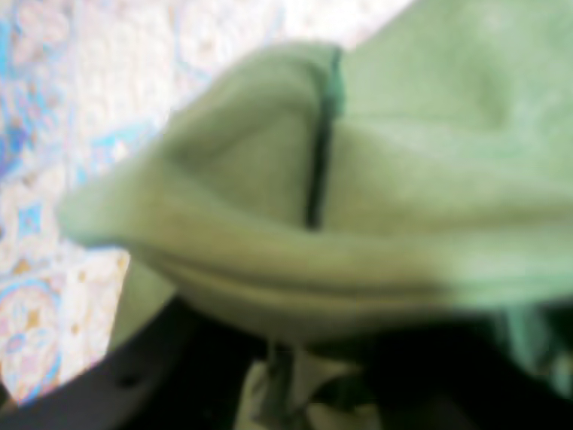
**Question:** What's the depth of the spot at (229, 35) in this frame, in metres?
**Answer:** 0.264 metres

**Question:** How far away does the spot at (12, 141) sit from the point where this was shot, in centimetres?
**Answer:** 33.4 centimetres

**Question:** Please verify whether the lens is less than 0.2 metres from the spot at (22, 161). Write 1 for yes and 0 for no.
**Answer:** 0

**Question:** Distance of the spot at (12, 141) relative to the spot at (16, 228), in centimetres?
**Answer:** 7.5 centimetres

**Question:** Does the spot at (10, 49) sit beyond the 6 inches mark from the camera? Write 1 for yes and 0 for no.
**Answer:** 1

